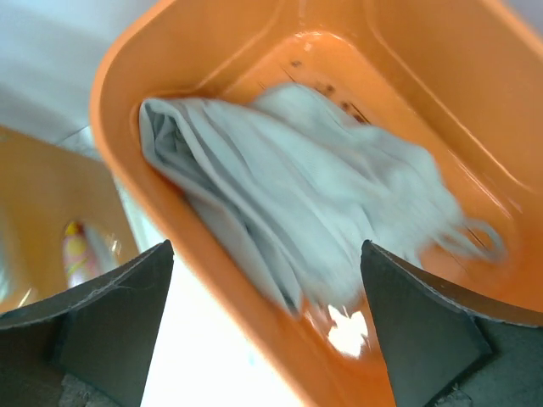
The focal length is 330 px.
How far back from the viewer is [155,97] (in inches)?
11.74

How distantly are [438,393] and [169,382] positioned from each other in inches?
14.94

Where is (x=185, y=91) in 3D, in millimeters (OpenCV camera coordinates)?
(-86, -114, 335)

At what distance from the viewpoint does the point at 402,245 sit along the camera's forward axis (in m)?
0.317

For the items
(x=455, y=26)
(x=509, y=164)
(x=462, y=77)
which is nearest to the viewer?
(x=455, y=26)

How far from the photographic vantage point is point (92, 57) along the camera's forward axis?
328mm

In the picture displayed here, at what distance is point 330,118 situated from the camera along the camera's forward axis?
32.8 cm

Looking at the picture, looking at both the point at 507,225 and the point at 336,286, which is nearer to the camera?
the point at 336,286

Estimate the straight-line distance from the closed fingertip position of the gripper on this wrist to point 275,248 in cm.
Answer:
14.3

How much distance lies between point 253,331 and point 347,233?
0.434 feet

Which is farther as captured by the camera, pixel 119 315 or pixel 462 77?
pixel 462 77

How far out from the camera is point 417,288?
9.3cm

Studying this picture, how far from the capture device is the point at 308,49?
1.249ft

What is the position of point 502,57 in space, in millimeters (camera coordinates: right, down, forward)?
(173, -109, 243)

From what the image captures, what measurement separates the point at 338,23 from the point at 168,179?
0.821 feet

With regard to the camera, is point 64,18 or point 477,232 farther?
point 477,232

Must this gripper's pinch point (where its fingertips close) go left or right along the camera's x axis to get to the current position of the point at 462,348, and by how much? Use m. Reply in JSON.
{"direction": "right", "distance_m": 0.044}

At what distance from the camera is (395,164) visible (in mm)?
307

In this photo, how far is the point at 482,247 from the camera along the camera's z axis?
0.351 meters

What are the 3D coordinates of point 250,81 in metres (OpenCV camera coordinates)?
(-0.022, -0.142, 0.384)

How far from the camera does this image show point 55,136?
0.405 m

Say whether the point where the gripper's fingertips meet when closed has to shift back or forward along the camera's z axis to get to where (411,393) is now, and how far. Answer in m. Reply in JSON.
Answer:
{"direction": "back", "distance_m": 0.051}

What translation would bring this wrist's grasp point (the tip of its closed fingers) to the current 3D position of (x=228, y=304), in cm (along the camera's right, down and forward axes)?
(-2.5, 4.6, 7.0)

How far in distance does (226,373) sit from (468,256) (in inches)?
11.78

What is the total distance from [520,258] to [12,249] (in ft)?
1.447

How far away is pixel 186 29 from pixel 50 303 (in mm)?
257

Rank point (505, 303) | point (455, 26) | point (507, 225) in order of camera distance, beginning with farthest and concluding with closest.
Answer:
1. point (507, 225)
2. point (455, 26)
3. point (505, 303)
